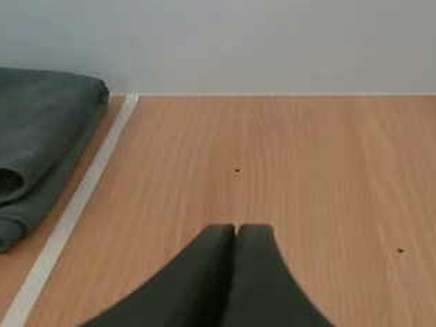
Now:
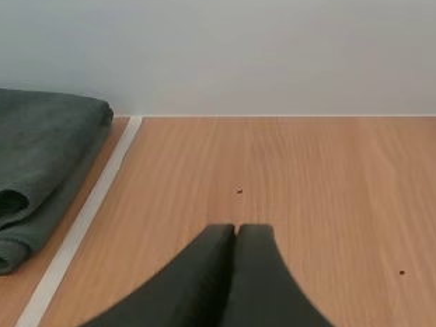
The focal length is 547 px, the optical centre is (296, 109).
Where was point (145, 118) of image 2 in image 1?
[141, 96]
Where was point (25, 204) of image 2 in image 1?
[20, 182]
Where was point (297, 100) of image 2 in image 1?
[296, 78]
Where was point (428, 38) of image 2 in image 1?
[428, 15]
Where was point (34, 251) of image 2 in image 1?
[30, 230]
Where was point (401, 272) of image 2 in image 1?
[400, 251]
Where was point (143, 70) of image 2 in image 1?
[139, 48]
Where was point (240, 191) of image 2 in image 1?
[238, 170]
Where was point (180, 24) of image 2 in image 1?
[176, 1]
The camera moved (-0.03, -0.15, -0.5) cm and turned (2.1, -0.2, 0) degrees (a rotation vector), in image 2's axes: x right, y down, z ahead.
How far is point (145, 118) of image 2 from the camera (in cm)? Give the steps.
Same point in image 1: (141, 96)
Lens distortion: small
Corrected for the turn = (141, 96) rotated by (-2.1, 0.2, 0) degrees = (143, 116)
Disparity in x = 143 - 145 = -2 px, too small to triangulate
Estimated depth ~ 49.7 cm
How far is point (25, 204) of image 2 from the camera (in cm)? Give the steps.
Same point in image 1: (20, 182)
Lens distortion: small
Corrected for the turn = (20, 182) rotated by (-2.1, 0.2, 0) degrees = (21, 202)
Disparity in x = 21 - 25 = -4 px, too small to triangulate
Estimated depth ~ 33.8 cm
